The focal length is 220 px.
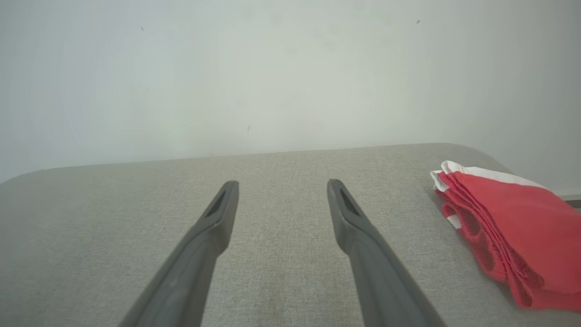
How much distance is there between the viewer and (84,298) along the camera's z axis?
201 millimetres

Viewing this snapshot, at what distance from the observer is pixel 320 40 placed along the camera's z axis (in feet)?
1.494

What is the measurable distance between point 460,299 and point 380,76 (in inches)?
17.83

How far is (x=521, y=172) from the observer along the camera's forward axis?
1.924ft

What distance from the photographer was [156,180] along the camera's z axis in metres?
0.366

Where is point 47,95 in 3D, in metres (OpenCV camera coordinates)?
(-0.628, -0.217, 0.534)

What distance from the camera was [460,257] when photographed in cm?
21.1

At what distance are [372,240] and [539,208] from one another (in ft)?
0.874

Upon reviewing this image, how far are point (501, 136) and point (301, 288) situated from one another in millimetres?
658

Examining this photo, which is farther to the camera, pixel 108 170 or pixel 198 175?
pixel 108 170

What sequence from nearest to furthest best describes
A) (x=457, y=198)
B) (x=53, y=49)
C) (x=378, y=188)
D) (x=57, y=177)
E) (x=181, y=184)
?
(x=457, y=198) → (x=378, y=188) → (x=181, y=184) → (x=57, y=177) → (x=53, y=49)

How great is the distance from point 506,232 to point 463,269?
0.160 ft

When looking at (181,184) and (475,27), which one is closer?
(181,184)

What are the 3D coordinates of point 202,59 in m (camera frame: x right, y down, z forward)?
(-0.197, -0.264, 0.484)

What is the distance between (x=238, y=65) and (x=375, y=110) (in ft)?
1.080

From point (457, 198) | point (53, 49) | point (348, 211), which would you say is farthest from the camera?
point (53, 49)

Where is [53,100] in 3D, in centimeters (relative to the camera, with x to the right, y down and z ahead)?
(-61.7, -20.5, 54.1)

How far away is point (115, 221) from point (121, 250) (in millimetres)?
62

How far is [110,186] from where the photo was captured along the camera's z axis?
36.2cm

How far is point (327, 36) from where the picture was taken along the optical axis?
451mm

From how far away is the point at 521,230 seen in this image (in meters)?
0.186

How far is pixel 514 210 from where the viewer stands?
20.6cm

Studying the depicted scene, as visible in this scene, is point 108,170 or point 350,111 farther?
point 350,111
